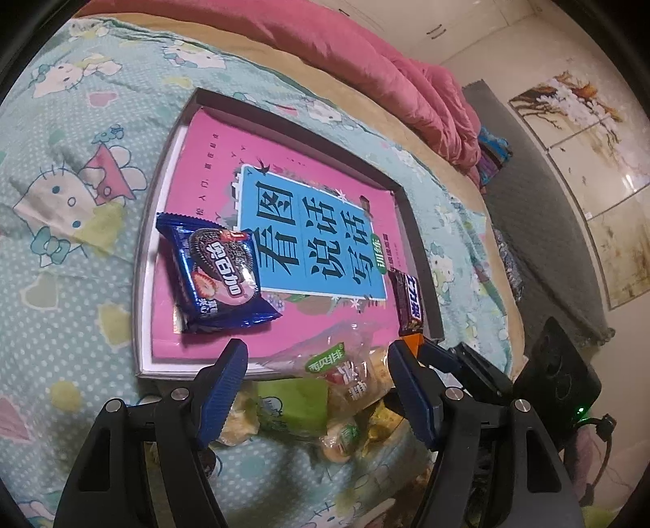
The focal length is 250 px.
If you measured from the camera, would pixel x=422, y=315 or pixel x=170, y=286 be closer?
pixel x=170, y=286
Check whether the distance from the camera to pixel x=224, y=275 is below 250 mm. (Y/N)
Y
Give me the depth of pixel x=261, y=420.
~115 mm
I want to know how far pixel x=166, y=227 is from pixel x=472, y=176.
~1622 mm
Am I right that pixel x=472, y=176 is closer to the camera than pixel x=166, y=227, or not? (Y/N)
N
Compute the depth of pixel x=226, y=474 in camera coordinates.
~115 mm
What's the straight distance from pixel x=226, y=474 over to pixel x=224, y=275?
~128 mm
